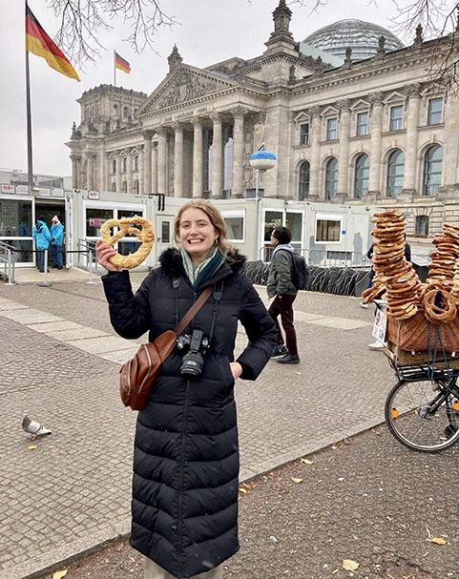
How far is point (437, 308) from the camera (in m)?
4.398
